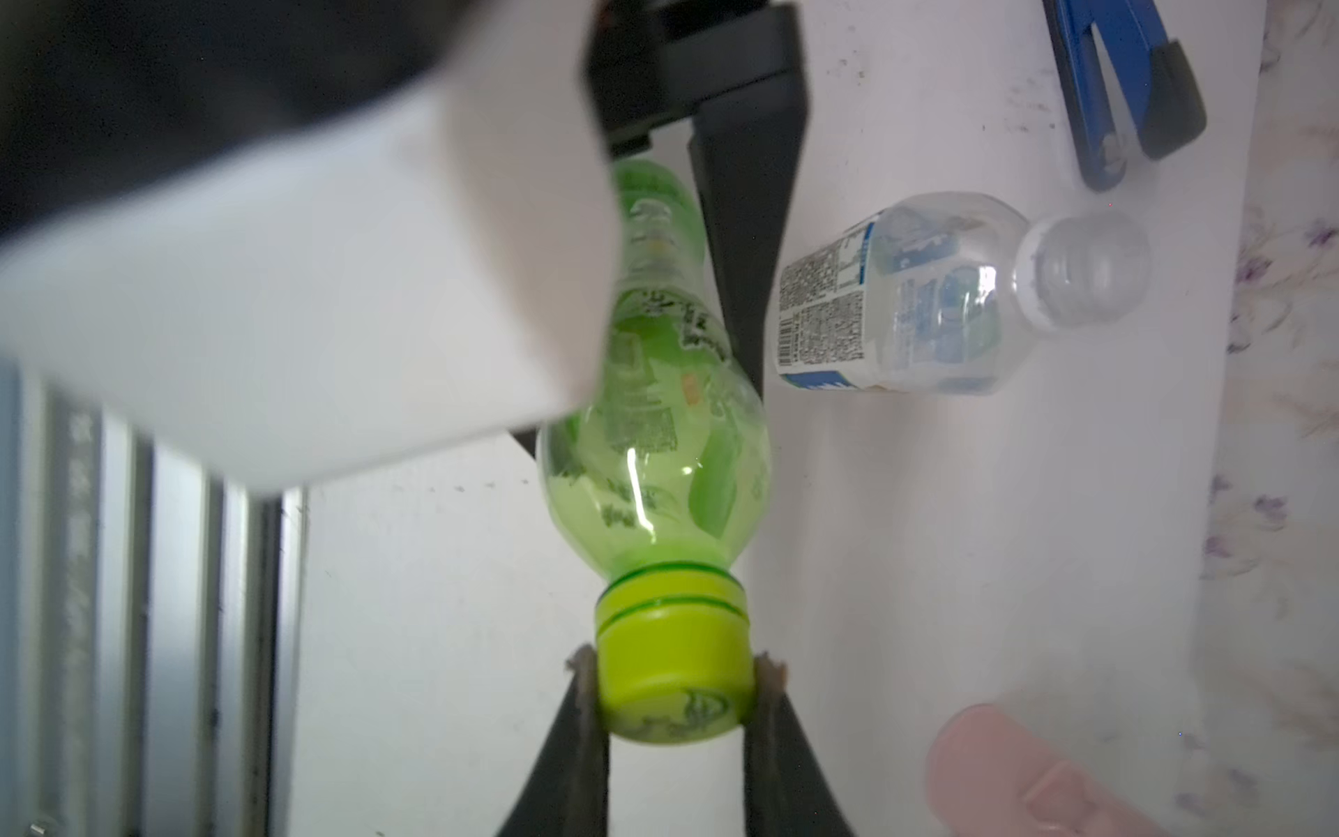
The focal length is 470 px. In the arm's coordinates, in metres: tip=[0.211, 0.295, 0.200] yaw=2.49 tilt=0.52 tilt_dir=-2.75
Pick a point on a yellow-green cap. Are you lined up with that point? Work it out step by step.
Yellow-green cap: pixel (671, 614)
Where the gripper would land: (677, 683)
Offset right in the image ~ -0.005 m
Offset up in the image ~ 0.018 m
Image right, in the arm's axes = (cos(yaw), sin(yaw)) = (cos(2.49), sin(2.49)) = (-0.795, 0.606)
Image up, in the arm's axes = (-sin(yaw), cos(yaw)) = (-0.606, -0.795)
Move = offset right * image right + offset up * image up = -0.005 * (-0.795, 0.606) + 0.018 * (-0.606, -0.795) = (-0.007, -0.017) m
Target = tip + move = (0.211, 0.295) + (-0.007, -0.017) = (0.204, 0.278) m
Distance to move = sqrt((-0.007)**2 + (-0.017)**2) = 0.018 m
Lined up (within 0.02 m)? 0.018 < 0.02, so yes
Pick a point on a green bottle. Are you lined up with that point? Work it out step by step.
Green bottle: pixel (653, 463)
Where the gripper would land: (677, 683)
Offset right in the image ~ -0.005 m
Offset up in the image ~ 0.041 m
Image right, in the arm's axes = (cos(yaw), sin(yaw)) = (cos(2.49), sin(2.49)) = (-0.795, 0.606)
Image up, in the arm's axes = (-sin(yaw), cos(yaw)) = (-0.606, -0.795)
Move = offset right * image right + offset up * image up = -0.005 * (-0.795, 0.606) + 0.041 * (-0.606, -0.795) = (-0.021, -0.036) m
Target = tip + move = (0.211, 0.295) + (-0.021, -0.036) = (0.190, 0.259) m
Distance to move = sqrt((-0.021)**2 + (-0.036)**2) = 0.042 m
Lined up (within 0.02 m)? 0.042 >= 0.02, so no
